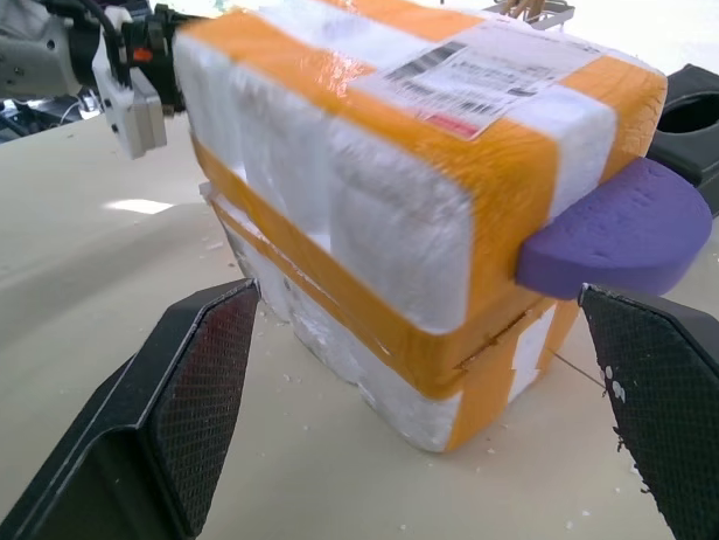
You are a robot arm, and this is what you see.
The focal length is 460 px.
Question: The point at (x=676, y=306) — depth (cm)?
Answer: Depth: 8 cm.

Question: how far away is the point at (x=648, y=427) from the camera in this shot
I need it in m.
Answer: 0.08 m, roughly.

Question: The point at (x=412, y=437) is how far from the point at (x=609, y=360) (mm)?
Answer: My estimate is 205 mm.

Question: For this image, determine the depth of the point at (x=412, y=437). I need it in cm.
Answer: That's 28 cm.

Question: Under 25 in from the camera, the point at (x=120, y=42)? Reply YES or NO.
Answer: YES

